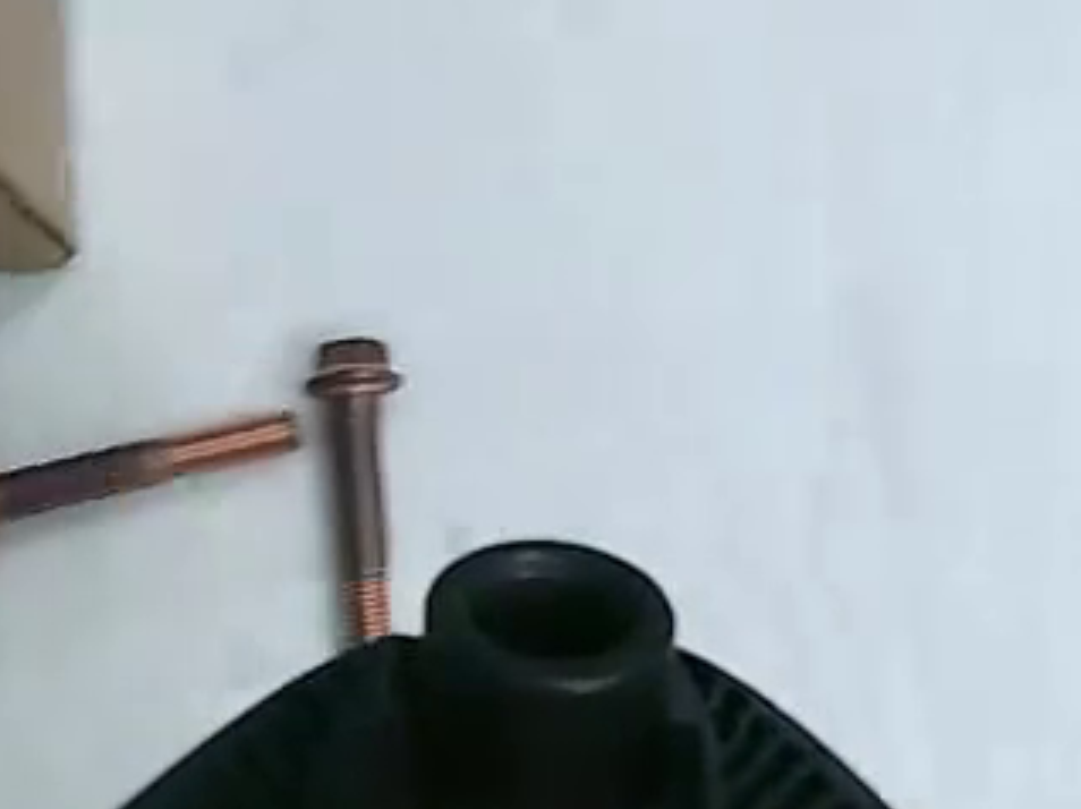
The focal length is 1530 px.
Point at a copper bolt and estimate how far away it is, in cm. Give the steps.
Location: (355, 372)
Opposite edges: (343, 605), (357, 337)
Size in pixels = √((357 - 343)² + (605 - 337)²) = 268 px
Real size ≈ 5.2 cm
Distance = focal length × real size / size in pixels = 1530 × 5.2 / 268 = 29.7 cm
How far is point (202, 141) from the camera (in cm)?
31.3
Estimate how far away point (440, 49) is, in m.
0.314
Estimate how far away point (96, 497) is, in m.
0.297
